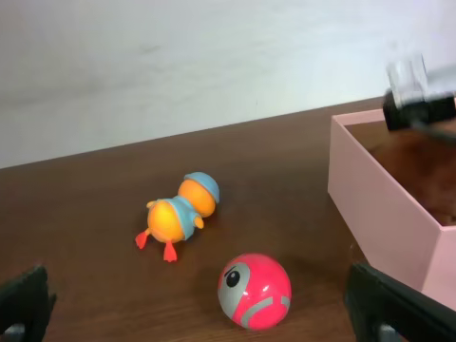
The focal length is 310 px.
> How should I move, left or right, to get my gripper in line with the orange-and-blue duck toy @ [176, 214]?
left
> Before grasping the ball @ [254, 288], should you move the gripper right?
yes
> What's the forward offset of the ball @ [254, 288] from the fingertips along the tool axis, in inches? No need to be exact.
approx. 4 in
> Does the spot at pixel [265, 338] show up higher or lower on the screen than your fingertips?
lower
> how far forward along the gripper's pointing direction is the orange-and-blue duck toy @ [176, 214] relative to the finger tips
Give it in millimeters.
approx. 210 mm
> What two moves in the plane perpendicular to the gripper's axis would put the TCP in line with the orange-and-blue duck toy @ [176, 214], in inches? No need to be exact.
1 in to the left, 5 in down
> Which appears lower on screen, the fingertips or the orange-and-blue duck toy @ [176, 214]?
the fingertips
